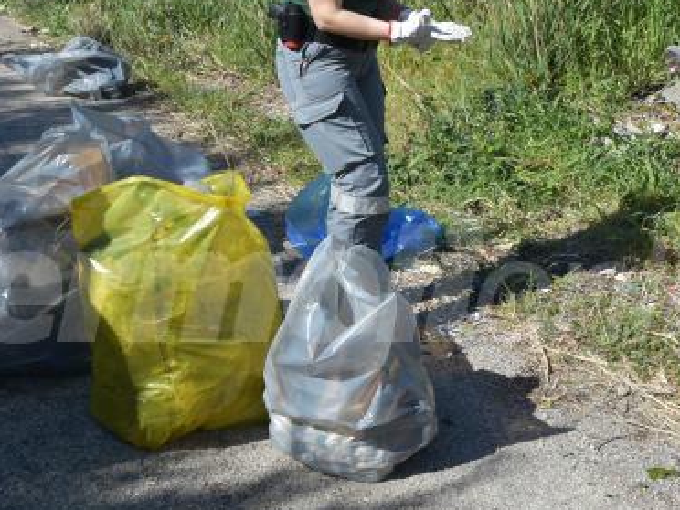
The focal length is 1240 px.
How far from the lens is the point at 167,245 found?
3586mm

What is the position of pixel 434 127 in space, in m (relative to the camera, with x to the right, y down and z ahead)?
(0.47, -0.64, 6.14)

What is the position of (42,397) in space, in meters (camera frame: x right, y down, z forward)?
(-0.94, 0.45, 4.01)

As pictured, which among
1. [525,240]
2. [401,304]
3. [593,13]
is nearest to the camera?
[401,304]

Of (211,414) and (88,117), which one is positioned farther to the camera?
(88,117)

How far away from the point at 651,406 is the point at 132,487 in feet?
5.35

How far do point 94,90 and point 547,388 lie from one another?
4.66 m

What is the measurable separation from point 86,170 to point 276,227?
1.61 metres

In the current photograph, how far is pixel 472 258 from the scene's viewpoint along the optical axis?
5.05 meters

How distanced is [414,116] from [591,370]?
108 inches

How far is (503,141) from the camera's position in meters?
5.93

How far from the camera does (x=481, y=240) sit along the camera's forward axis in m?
5.19

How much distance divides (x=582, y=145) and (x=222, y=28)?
3.74m

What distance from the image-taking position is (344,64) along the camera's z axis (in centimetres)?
397

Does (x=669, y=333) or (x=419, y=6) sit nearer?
(x=669, y=333)

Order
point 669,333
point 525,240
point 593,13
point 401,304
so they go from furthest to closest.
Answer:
point 593,13 > point 525,240 > point 669,333 > point 401,304

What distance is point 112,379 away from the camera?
3.71 meters

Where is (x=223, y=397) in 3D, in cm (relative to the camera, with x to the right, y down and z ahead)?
(-34, 42, 371)

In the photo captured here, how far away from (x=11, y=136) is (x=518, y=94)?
2.81 meters

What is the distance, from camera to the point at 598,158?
5587 millimetres

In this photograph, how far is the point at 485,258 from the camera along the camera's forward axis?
16.5 feet

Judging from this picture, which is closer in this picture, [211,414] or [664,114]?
[211,414]

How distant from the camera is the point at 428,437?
11.8 feet
